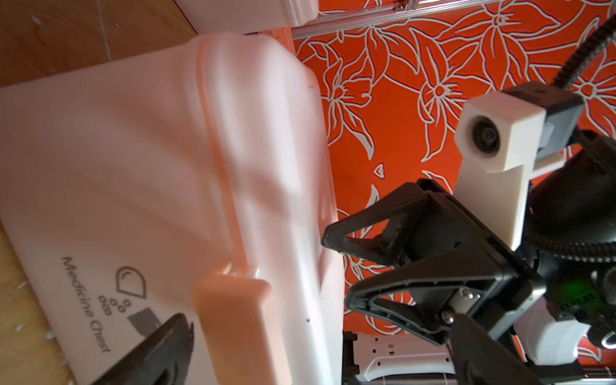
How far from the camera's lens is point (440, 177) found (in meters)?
0.72

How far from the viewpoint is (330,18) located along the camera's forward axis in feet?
2.44

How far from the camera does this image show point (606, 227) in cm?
15.0

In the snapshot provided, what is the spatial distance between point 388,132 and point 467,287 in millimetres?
667

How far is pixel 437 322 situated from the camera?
6.03 inches

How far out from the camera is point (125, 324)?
0.14 meters

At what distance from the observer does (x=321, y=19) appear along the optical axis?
0.75 meters

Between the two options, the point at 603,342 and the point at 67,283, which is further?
the point at 603,342

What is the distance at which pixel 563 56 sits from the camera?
643mm

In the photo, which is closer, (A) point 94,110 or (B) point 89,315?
(A) point 94,110

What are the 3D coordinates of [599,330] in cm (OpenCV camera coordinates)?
(23.8, 10.6, 20.0)

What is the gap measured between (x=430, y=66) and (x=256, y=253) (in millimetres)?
804

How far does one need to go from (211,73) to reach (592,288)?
275mm

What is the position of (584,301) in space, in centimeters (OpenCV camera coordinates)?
(21.1, 7.8, 18.6)

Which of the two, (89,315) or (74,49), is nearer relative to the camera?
(89,315)

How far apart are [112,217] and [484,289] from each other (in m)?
0.19

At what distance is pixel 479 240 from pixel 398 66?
722 mm

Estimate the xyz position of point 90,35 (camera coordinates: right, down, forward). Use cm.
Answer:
(-15.8, -10.8, 19.1)

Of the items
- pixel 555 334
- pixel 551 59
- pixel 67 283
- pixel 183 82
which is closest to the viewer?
pixel 183 82

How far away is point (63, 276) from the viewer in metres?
0.14

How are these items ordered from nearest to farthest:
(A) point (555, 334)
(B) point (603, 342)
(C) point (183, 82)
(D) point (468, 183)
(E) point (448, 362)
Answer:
(C) point (183, 82) < (D) point (468, 183) < (B) point (603, 342) < (A) point (555, 334) < (E) point (448, 362)

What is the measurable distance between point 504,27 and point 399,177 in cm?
48.8

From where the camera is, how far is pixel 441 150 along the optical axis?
71.8cm
